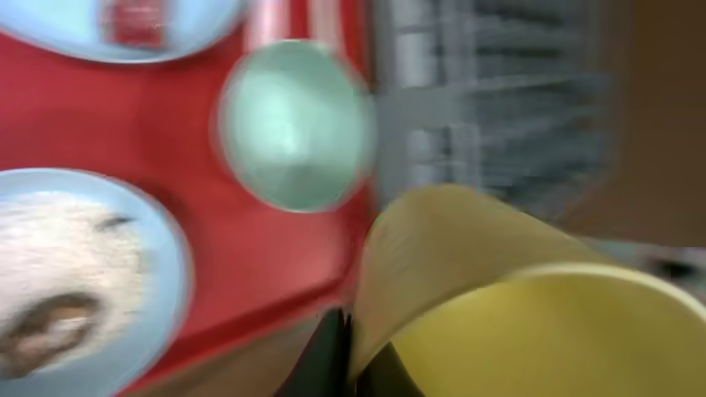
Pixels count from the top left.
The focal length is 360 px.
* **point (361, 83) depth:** 35 centimeters
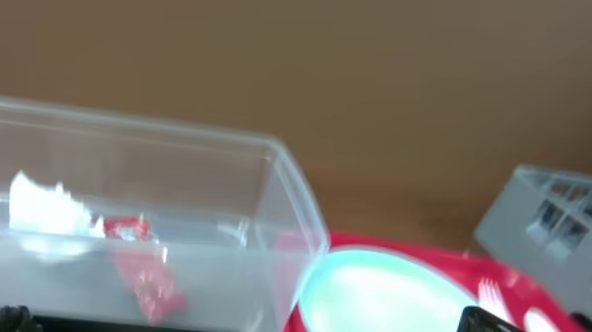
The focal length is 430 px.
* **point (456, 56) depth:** 63 centimeters
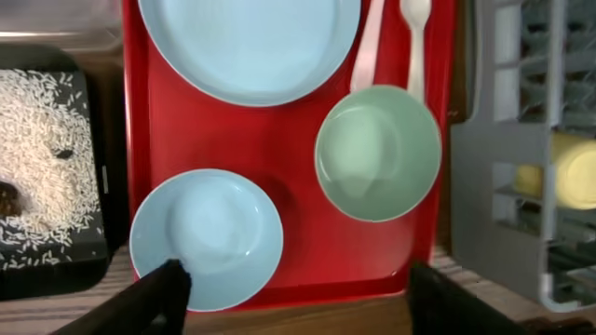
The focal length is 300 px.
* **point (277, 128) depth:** 29 centimeters
